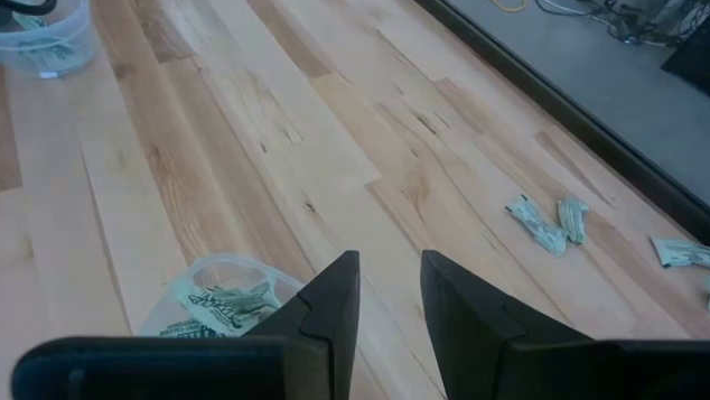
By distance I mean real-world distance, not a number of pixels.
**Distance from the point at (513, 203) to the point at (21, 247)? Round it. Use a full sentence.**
The 3D distance between the point at (21, 247) and the point at (513, 203) comes to 39 cm.

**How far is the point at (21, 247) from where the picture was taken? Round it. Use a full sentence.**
The point at (21, 247) lies at roughly 26 cm from the camera.

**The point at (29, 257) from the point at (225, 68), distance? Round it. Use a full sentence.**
The segment joining the point at (29, 257) and the point at (225, 68) has a length of 25 cm.

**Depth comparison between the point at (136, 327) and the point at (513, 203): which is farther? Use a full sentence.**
Ranking the point at (136, 327) and the point at (513, 203) by depth, the farther comes out as the point at (513, 203).

